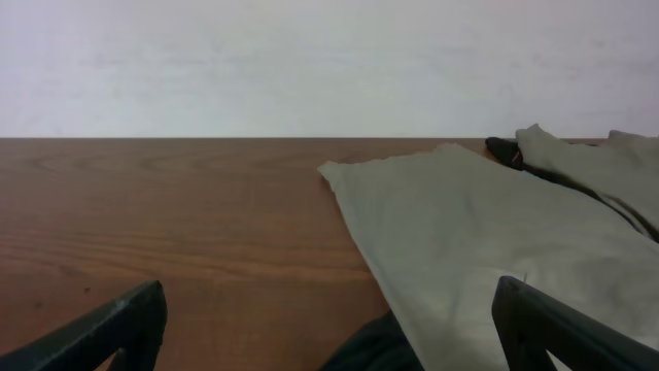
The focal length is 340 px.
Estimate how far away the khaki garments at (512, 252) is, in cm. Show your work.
Actual span ≈ 25.1 cm
Edges: (371, 272), (639, 235)
Apparent span = sqrt((639 - 371)^2 + (272 - 235)^2) = 271 px
Depth = focal length * actual span / apparent span = 340 * 25.1 / 271 = 31.5 cm
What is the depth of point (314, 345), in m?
0.26
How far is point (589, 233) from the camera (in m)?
0.33
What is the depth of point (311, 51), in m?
0.53
